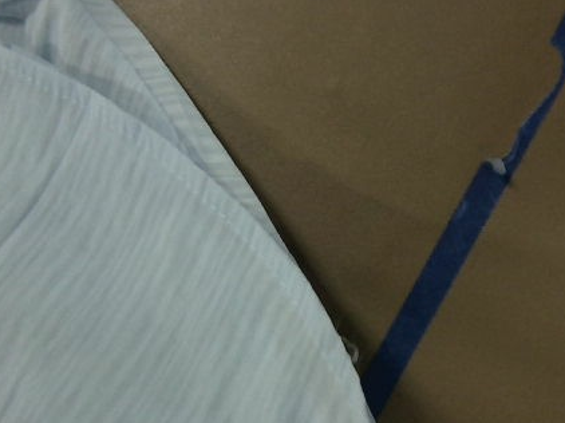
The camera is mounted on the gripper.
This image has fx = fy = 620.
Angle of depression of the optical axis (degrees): 79 deg
